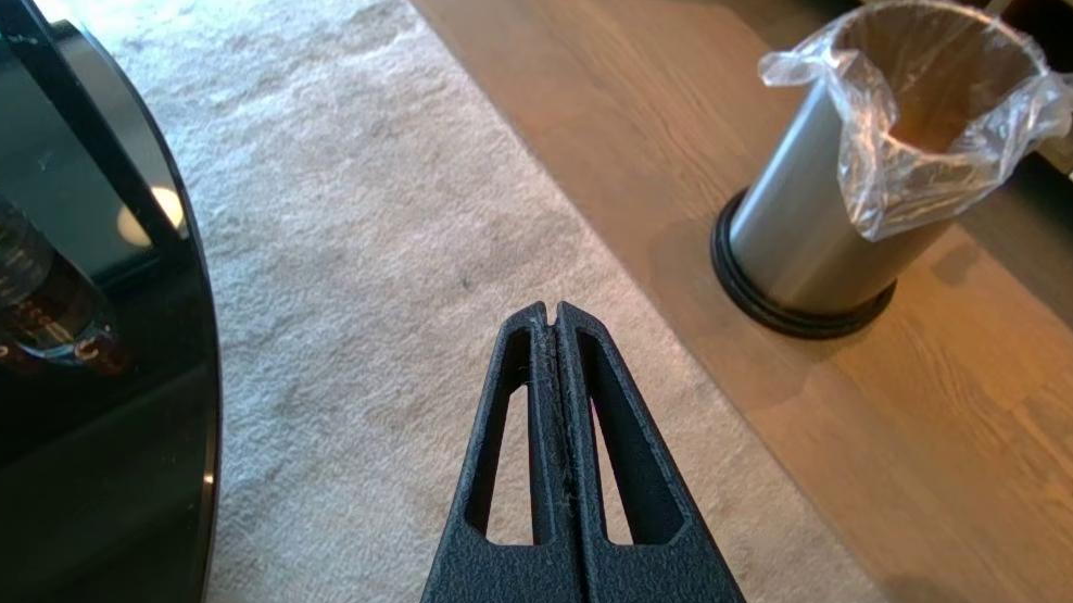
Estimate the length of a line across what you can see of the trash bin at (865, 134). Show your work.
Physical size ≈ 20.8 cm
Endpoints: (785, 52), (950, 222)
Apparent size = √((950 − 785)² + (222 − 52)²) = 237 px
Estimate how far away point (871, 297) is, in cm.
82.2
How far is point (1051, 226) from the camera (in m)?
0.926
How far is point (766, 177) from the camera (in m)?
0.783
